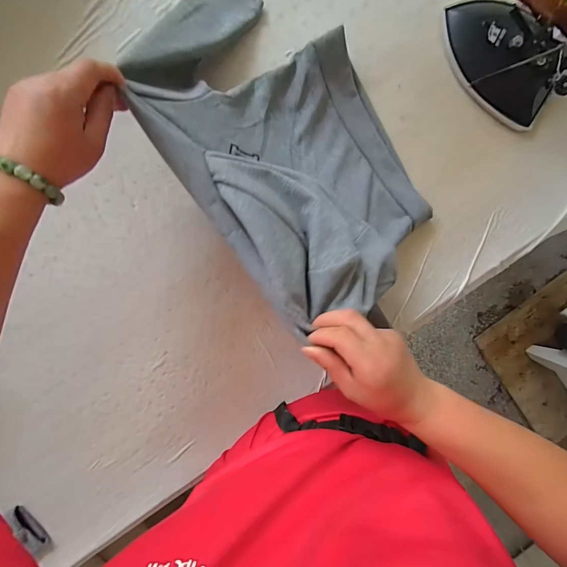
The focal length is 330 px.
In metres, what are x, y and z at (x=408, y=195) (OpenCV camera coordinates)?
(0.184, -0.129, 0.478)

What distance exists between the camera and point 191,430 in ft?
1.700

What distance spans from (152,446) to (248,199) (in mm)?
419

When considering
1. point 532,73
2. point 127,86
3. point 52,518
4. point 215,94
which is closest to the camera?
point 127,86

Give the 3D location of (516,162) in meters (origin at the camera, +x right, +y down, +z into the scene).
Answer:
(0.372, -0.193, 0.514)

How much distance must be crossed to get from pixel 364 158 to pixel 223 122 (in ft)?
0.668

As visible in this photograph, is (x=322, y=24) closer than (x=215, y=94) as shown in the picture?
No

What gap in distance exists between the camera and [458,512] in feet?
0.926

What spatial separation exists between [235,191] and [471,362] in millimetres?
1519

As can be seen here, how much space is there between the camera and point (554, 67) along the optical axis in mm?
459

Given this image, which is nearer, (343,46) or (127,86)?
(127,86)

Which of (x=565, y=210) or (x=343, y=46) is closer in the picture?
(x=343, y=46)

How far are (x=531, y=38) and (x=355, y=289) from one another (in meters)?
0.446

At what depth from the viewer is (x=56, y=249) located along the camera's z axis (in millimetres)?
475

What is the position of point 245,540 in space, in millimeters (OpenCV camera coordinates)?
(-25, 175, 222)

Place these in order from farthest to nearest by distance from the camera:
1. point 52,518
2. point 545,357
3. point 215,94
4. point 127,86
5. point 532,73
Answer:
point 545,357
point 52,518
point 532,73
point 215,94
point 127,86

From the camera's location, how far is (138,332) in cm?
50.1

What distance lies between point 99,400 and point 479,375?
5.122 feet

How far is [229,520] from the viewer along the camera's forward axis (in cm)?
23.5

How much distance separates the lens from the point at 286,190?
1.304 feet

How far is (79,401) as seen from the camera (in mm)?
509

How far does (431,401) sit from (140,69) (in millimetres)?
467

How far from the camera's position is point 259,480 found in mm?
273
